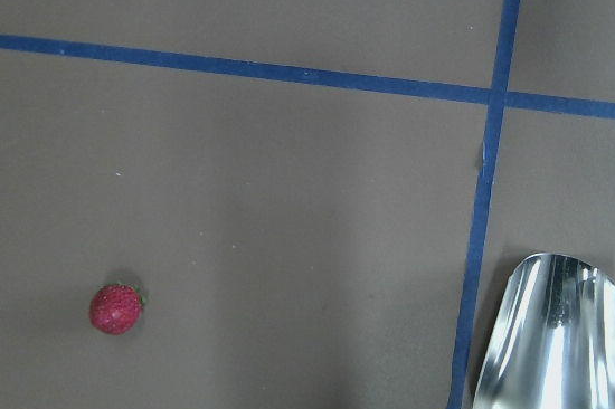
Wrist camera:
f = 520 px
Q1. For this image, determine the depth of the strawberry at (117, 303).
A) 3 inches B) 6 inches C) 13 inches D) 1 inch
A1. C) 13 inches

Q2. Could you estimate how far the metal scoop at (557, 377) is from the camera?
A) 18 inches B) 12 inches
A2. B) 12 inches

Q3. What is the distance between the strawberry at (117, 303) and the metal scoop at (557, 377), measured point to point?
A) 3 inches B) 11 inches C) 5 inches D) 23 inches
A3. B) 11 inches

